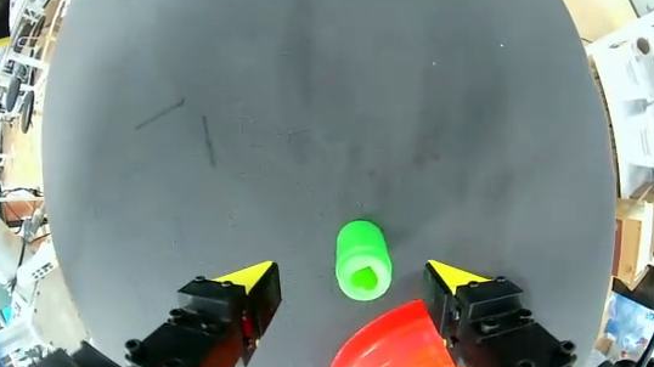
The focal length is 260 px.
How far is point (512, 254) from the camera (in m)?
0.148
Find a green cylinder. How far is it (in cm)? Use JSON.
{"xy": [365, 267], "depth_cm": 10.2}
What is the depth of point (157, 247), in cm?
14.5
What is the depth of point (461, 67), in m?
0.143
